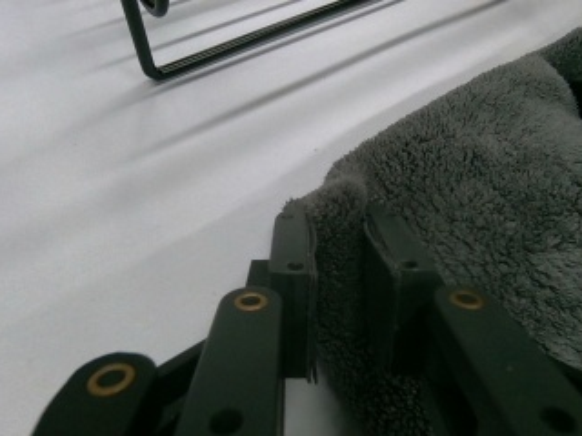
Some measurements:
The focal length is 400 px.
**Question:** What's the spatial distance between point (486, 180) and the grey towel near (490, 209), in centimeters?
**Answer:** 0.8 centimetres

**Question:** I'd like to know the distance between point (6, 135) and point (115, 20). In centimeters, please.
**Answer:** 5.9 centimetres

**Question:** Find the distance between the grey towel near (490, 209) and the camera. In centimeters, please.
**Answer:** 9.4 centimetres

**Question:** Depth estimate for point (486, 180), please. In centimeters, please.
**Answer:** 9.7 centimetres

